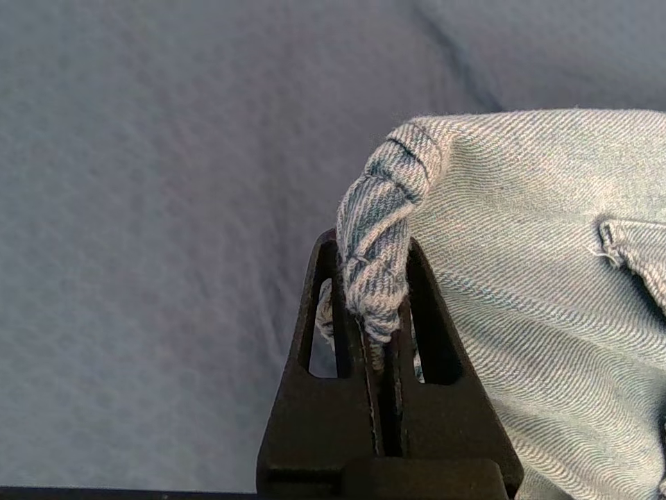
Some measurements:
Query: Please compute the straight-line distance between point (646,97) and point (42,55). Report lengths in centimeters.
Result: 26 centimeters
Query: Estimate the camera's range to point (431,32). Report lengths in centimeters.
Result: 19 centimeters
Query: What's the z-distance of point (646,97) from the camera in centimeters?
Result: 22 centimeters
